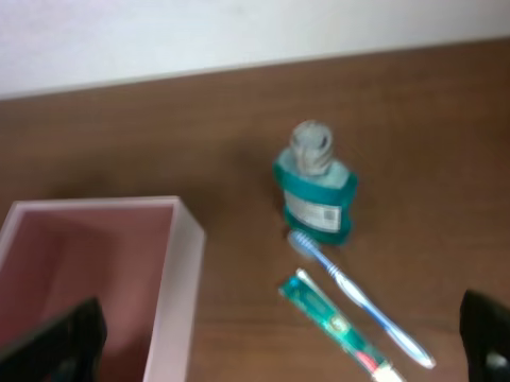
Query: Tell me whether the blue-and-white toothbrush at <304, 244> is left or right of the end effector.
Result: Right
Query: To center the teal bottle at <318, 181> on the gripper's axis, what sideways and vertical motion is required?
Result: 4.0 cm right / 4.5 cm down
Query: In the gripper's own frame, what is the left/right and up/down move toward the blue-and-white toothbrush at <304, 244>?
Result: 3.8 cm right / 14.6 cm down
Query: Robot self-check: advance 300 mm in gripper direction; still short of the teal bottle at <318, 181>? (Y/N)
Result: N
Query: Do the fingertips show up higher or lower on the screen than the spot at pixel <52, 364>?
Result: Higher
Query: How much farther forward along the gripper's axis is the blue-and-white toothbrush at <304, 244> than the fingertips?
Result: 25.6 cm
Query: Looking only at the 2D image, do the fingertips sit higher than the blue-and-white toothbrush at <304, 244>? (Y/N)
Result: N
